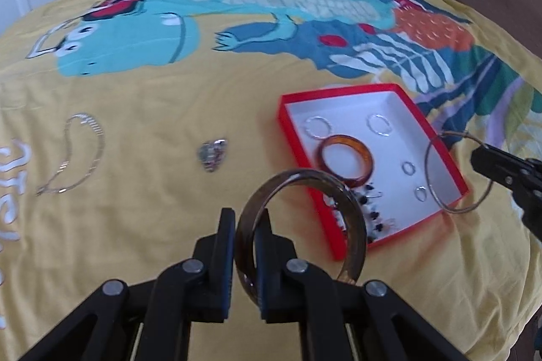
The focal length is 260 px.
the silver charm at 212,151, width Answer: 0.032 meters
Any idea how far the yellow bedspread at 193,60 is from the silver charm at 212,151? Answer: 0.195 meters
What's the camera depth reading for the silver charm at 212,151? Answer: 0.309 meters
